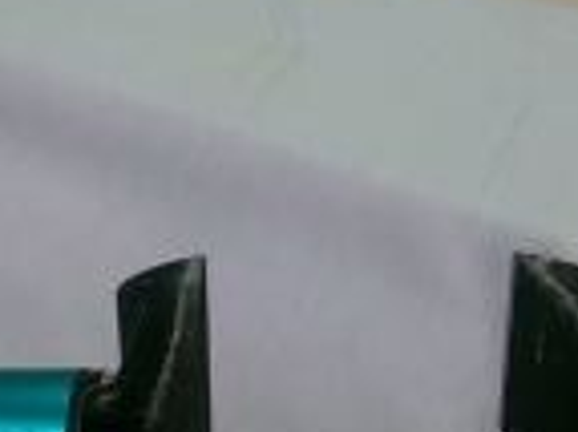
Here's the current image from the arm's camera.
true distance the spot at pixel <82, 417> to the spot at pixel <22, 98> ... 8.4 in
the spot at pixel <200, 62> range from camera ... 10.8 in
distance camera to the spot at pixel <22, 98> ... 10.6 in
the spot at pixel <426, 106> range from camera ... 9.9 in
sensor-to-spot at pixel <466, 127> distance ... 9.6 in
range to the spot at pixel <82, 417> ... 2.8 in
